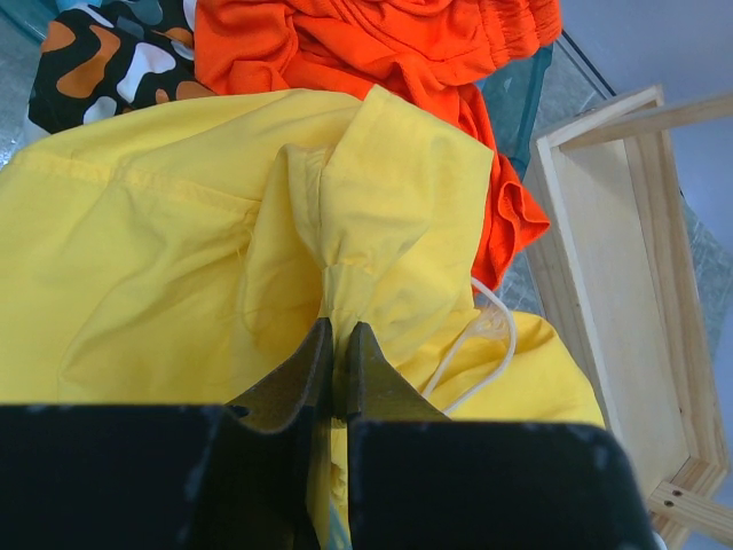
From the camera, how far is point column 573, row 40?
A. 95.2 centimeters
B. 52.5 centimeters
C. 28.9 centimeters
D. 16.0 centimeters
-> B
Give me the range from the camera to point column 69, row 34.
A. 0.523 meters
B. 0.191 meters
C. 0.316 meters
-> B
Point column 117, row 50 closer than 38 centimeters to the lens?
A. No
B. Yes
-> B
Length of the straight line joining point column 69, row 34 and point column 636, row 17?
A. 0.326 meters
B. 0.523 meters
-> B
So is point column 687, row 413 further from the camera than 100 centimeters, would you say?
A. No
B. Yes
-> A
